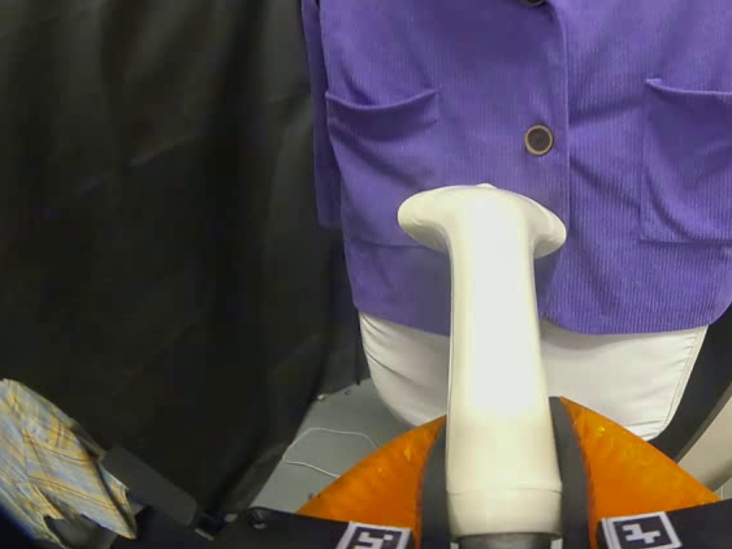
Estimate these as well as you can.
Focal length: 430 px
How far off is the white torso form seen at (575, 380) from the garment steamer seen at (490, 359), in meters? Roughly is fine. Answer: 0.34 meters
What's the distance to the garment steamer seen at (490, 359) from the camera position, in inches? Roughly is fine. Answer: 5 inches
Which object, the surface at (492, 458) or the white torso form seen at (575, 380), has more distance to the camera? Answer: the white torso form seen at (575, 380)
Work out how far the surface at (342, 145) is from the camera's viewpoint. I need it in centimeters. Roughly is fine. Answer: 36 centimeters
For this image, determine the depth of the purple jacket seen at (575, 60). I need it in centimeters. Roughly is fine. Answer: 25 centimeters
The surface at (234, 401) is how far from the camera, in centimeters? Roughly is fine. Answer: 121 centimeters
